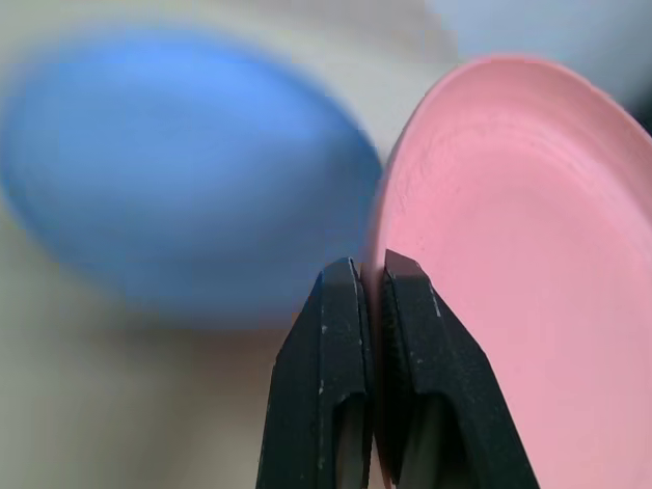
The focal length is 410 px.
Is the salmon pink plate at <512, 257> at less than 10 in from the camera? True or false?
True
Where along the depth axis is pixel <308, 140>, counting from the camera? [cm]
26.9 cm
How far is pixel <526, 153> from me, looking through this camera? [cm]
17.4 cm
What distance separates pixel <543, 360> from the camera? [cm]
13.7 cm
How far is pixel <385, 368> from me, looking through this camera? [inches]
2.8 in
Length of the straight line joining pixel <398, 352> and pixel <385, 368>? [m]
0.007 m
